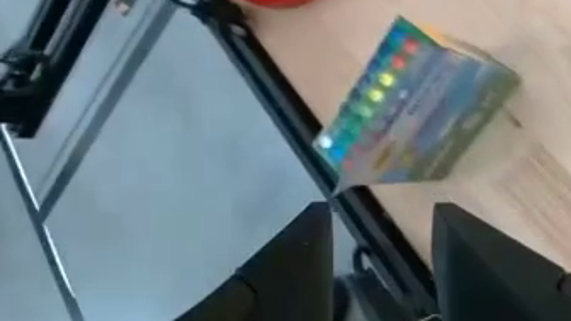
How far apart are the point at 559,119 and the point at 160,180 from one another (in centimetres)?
155.7

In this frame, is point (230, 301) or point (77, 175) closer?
point (230, 301)

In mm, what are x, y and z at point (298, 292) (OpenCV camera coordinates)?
(2, 16, 69)

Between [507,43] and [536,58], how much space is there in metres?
0.02

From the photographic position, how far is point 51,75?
1.855 feet

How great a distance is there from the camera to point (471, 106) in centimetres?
25.9

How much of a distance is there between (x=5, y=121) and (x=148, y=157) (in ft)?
3.96

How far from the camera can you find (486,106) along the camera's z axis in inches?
10.61

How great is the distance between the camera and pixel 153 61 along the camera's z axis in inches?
69.68

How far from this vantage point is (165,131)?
1.72 meters

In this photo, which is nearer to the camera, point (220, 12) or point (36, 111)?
point (220, 12)

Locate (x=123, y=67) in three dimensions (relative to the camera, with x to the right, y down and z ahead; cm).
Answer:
(-53.6, -31.4, 188.4)

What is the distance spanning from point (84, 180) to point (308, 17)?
5.927 feet

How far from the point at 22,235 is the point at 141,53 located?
1.00m

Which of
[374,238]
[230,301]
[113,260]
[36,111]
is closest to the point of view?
[230,301]

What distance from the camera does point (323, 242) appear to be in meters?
0.09

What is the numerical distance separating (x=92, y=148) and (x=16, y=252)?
680 mm

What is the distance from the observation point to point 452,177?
1.001 feet

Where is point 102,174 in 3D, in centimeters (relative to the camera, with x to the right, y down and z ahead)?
(-61.7, 4.3, 195.0)

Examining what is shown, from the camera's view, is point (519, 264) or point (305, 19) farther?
point (305, 19)

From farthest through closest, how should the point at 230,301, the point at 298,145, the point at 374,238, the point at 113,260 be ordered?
the point at 113,260 > the point at 298,145 > the point at 374,238 > the point at 230,301

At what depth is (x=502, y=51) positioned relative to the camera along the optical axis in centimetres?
28.6

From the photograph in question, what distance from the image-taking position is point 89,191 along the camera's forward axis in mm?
2005
